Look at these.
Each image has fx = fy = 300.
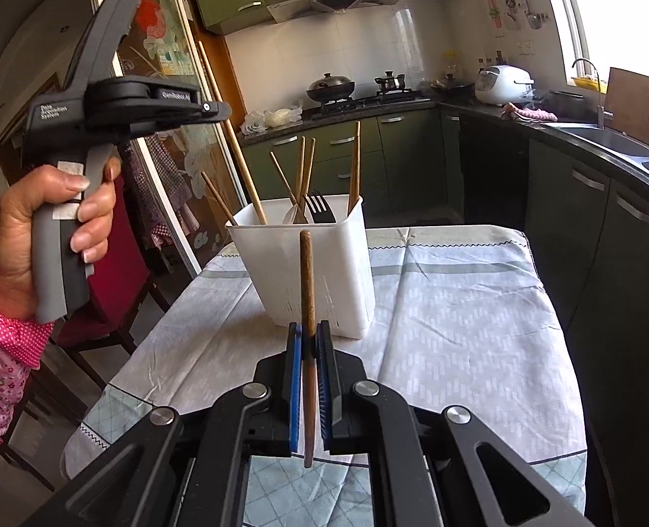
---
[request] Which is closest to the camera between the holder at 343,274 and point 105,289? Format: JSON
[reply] {"result": "holder at 343,274"}
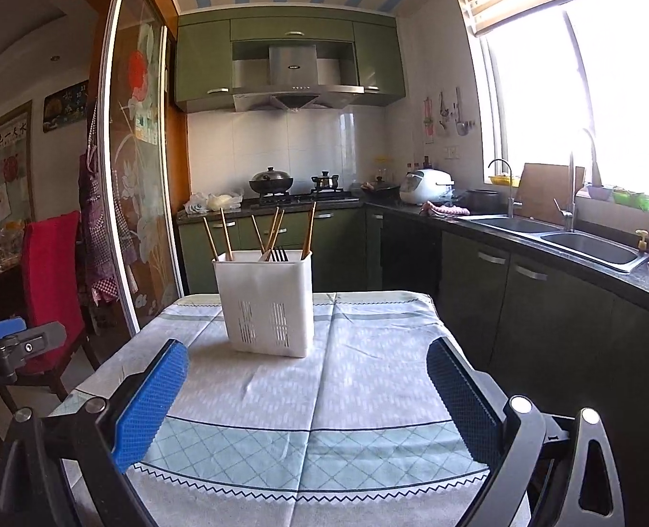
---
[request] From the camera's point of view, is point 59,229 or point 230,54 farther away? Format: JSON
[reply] {"result": "point 230,54"}
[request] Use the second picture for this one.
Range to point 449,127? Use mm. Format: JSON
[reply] {"result_mm": 1728}
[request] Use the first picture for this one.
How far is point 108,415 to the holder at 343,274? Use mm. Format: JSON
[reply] {"result_mm": 380}
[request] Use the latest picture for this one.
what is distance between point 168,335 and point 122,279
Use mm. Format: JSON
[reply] {"result_mm": 616}
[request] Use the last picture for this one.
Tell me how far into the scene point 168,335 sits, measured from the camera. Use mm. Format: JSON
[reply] {"result_mm": 506}
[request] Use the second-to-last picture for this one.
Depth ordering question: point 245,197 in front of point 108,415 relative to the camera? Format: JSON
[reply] {"result": false}
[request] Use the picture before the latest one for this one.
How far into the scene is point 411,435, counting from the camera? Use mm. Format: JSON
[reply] {"result_mm": 62}
